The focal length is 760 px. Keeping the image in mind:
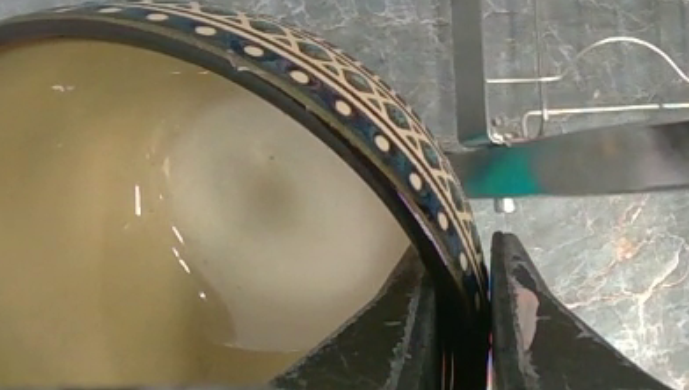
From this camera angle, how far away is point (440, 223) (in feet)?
0.38

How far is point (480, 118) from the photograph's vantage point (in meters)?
0.34

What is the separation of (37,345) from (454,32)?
0.749 ft

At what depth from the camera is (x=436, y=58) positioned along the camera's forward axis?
1.113ft

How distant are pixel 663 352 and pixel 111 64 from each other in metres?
0.31

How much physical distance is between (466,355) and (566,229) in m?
0.28

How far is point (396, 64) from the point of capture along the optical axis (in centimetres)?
33.5

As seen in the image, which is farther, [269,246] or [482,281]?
[269,246]

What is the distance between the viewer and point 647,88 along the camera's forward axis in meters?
0.36

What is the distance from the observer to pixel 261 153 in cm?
17.1

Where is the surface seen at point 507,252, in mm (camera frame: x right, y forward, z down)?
(27, 125, 10)

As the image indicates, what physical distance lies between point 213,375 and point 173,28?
0.298 feet

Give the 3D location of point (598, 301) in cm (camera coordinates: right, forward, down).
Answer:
(12.3, 35.7, 5.2)

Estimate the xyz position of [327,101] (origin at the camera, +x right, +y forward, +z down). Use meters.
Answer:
(-0.002, 0.116, -0.014)

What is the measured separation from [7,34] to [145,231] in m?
0.07

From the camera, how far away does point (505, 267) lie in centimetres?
11.7

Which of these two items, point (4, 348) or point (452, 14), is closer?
point (4, 348)

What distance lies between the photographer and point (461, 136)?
341 millimetres

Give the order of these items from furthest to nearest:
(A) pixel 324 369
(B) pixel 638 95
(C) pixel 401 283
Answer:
(B) pixel 638 95 → (C) pixel 401 283 → (A) pixel 324 369

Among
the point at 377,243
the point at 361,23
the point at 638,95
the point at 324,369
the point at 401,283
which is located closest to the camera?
the point at 324,369

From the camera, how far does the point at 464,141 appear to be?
34.0 cm

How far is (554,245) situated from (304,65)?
25.8 cm

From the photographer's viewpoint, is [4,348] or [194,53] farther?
[4,348]
